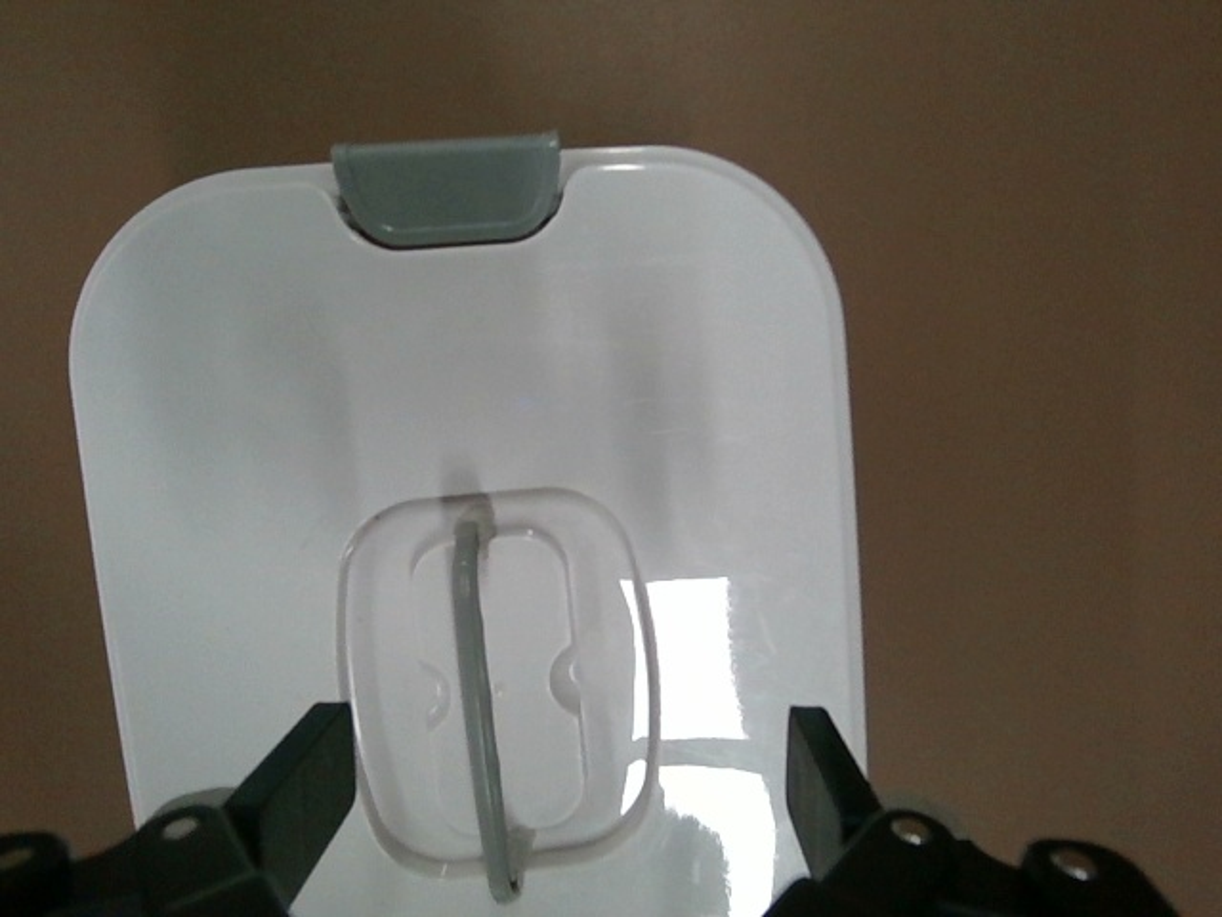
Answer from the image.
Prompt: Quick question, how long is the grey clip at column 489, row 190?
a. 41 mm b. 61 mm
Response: b

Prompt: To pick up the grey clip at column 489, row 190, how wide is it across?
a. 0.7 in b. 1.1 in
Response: b

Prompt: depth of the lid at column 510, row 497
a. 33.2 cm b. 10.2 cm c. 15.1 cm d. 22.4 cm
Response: d

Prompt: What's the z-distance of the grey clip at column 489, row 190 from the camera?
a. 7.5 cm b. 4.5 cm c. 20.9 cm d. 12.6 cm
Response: c

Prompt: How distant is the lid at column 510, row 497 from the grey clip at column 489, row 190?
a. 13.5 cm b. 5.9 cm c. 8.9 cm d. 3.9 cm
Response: c

